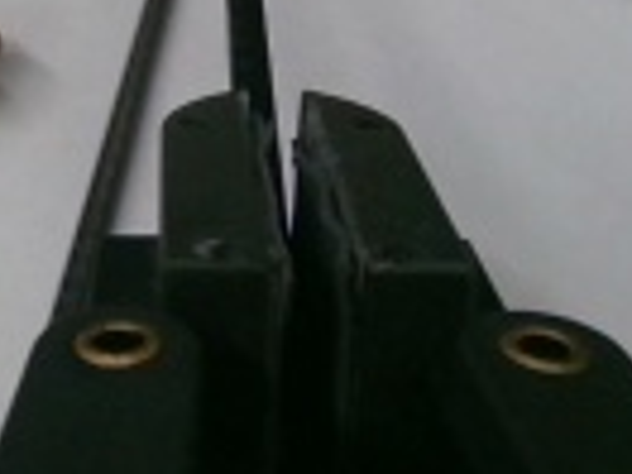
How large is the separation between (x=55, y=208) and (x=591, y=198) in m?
0.092

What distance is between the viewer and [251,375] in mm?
78

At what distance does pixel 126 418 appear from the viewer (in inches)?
2.48

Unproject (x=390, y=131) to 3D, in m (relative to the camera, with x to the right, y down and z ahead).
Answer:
(0.006, -0.010, 0.095)

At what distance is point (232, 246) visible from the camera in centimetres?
7.7

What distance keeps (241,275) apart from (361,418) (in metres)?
0.014

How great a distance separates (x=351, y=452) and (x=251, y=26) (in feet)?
0.263

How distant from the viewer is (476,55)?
0.640ft

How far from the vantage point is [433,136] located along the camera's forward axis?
0.614 ft

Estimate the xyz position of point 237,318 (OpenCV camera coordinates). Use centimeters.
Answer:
(-0.6, 0.6, 7.6)

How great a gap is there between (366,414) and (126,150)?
0.121m

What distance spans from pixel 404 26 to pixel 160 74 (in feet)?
0.156

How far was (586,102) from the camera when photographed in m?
0.189

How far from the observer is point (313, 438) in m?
0.085

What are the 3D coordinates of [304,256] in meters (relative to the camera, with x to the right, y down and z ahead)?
(-0.001, 0.001, 0.090)

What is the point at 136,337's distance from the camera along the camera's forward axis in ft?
0.234

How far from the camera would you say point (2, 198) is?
186 mm
